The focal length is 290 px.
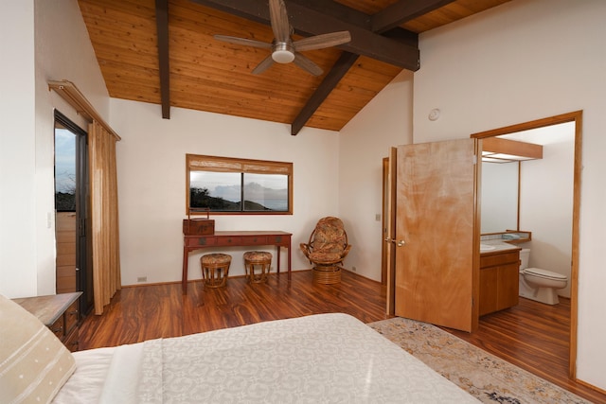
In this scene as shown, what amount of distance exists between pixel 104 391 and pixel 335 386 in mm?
821

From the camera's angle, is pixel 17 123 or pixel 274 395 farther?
pixel 17 123

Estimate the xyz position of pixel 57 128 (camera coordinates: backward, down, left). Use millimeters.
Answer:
(-2568, -662, 2204)

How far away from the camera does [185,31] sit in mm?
3312

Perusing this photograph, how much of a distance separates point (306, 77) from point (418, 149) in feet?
6.61

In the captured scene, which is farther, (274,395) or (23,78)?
(23,78)

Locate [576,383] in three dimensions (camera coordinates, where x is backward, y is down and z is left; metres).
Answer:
(-2.14, 1.36, -2.04)

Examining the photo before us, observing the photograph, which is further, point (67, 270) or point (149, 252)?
point (149, 252)

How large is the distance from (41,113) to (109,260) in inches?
80.6

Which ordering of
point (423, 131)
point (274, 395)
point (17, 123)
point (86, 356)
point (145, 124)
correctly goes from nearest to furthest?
1. point (274, 395)
2. point (86, 356)
3. point (17, 123)
4. point (423, 131)
5. point (145, 124)

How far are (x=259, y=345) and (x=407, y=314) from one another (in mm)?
2486

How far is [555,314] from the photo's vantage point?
3.35 m

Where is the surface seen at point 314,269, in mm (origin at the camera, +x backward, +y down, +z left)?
(-4824, 1132, -199)

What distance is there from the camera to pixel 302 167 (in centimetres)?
546

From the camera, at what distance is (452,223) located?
2988 mm

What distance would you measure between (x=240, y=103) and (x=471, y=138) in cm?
332

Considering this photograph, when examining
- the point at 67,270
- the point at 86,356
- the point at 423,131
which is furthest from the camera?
the point at 423,131

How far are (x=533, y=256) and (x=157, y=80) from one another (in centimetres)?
601

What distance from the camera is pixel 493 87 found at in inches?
112

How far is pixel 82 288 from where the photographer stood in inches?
123

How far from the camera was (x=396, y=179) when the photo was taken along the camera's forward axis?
11.3 ft

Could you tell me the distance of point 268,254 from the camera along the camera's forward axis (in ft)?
15.3

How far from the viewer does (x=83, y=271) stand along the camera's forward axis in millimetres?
3119
